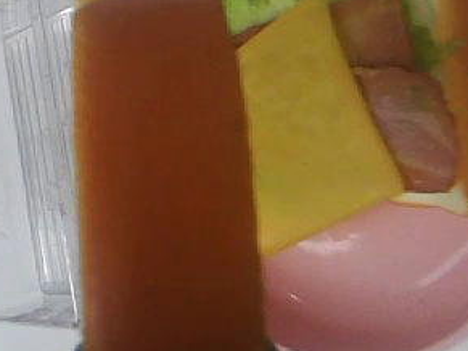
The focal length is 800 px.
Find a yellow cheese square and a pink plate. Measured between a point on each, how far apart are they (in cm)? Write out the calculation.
Yellow cheese square: at (320, 156), depth ≈ 29.1 cm
Pink plate: at (385, 287), depth ≈ 31.5 cm
Offset across the image ≈ 5.8 cm
Depth offset = 31.5 - 29.1 = 2.4 cm
Distance = sqrt(offset across the image^2 + depth offset^2) = sqrt(5.8^2 + 2.4^2) = 6.3 cm
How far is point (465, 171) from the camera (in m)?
0.265
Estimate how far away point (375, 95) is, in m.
0.272
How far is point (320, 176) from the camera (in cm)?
29.2
